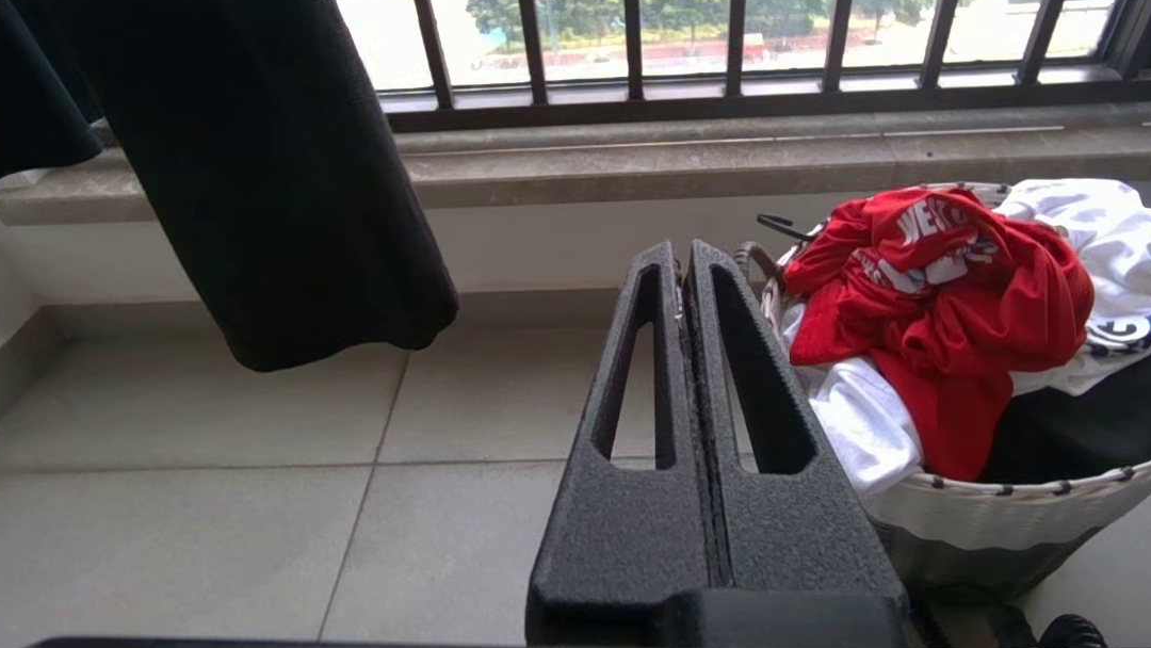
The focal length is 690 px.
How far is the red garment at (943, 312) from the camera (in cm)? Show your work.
Real size ~ 19.0 cm
Endpoints: (829, 222), (1016, 370)
Size in pixels = sqrt((1016 - 829)**2 + (370 - 222)**2) = 238 px
Distance from the camera = focal length * real size / size in pixels = 690 * 19.0 / 238 = 55.1 cm
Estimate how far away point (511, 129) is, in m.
0.929
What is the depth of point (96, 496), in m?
0.897
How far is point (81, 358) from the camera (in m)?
1.068
